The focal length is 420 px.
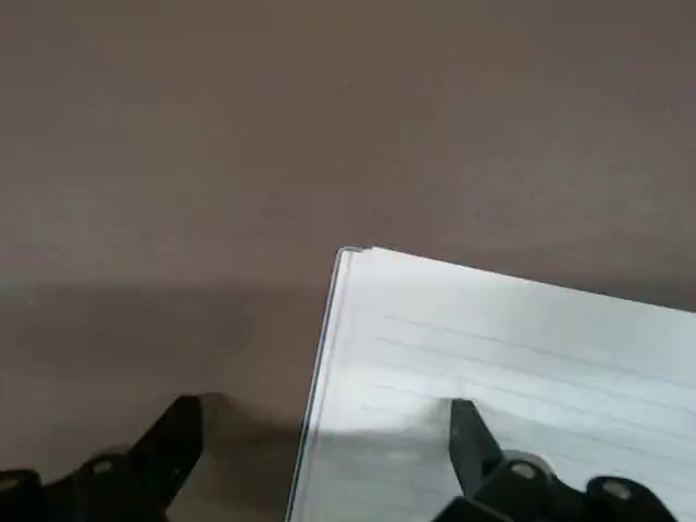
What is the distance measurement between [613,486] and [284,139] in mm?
137

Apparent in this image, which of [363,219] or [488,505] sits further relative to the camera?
[363,219]

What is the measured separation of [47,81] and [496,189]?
167mm

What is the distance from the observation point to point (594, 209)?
5.73 inches

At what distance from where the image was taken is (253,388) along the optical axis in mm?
151

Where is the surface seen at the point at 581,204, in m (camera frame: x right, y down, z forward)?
(0.081, -0.022, 0.146)

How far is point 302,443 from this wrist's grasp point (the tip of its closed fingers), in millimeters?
16

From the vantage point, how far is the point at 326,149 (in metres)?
0.15

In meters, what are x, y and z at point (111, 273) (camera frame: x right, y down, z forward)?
(-0.087, 0.002, 0.153)

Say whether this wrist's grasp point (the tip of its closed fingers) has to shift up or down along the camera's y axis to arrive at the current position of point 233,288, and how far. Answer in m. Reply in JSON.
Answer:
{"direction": "up", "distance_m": 0.043}

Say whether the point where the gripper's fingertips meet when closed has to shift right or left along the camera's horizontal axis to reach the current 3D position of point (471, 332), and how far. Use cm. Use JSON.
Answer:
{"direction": "right", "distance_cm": 4.9}

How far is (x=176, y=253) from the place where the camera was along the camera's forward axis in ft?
0.50

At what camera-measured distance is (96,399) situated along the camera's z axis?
0.499 ft

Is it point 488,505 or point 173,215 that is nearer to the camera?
point 488,505

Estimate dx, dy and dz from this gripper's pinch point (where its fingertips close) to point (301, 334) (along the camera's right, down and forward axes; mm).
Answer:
(-9, -27, -6)

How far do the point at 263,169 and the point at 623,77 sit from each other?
0.13 m

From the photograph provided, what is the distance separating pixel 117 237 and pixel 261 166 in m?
0.06

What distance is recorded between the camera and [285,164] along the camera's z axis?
151 millimetres

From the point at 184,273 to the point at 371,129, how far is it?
0.08 meters

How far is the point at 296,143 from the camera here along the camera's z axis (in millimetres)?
150

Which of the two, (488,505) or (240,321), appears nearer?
(488,505)

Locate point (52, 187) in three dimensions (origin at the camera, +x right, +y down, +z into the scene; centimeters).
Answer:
(-10.9, -2.9, 15.3)

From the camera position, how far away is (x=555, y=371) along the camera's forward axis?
14.0 centimetres

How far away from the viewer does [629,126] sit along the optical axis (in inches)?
5.72

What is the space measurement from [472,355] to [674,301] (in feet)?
0.24
